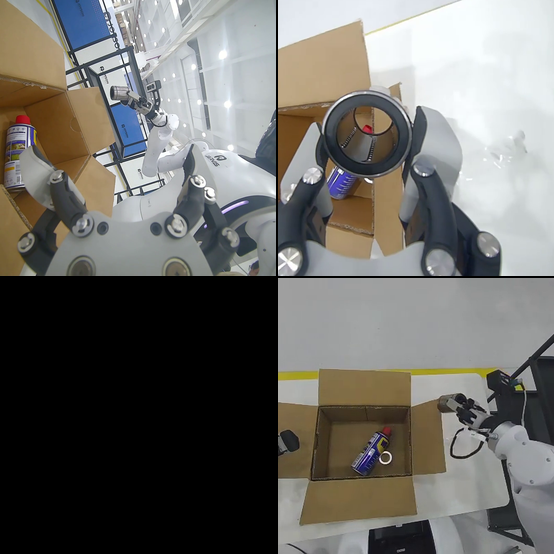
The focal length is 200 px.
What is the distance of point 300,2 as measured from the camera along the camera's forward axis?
5.021 feet

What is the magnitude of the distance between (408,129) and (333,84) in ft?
0.940

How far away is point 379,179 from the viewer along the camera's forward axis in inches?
12.51

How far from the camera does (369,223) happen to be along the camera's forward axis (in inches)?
14.54

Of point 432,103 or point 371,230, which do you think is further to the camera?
point 432,103

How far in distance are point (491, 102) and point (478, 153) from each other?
0.102m

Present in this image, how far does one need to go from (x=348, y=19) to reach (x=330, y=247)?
150.5 centimetres

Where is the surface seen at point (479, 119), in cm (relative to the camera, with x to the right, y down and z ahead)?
(12.3, -3.6, 42.6)

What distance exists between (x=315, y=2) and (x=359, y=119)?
1.613 m

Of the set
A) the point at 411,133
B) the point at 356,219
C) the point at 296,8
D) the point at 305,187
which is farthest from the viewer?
the point at 296,8

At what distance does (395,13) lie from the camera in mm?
1232

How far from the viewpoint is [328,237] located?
1.145ft

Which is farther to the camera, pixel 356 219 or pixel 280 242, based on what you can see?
pixel 356 219

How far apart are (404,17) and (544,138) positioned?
1.154 metres

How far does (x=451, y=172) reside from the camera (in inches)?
3.65

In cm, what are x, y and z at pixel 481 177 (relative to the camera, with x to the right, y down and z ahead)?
(12.4, 7.8, 42.8)

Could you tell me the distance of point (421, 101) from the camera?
1.525ft

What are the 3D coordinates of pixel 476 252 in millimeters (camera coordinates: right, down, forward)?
(20, 39, 74)

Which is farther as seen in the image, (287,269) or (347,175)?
(347,175)

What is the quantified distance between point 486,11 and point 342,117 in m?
0.433

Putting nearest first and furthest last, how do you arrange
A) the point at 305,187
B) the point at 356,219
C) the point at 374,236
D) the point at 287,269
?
the point at 287,269
the point at 305,187
the point at 374,236
the point at 356,219

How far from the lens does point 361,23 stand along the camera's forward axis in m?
0.288

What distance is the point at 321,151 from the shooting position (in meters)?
0.098
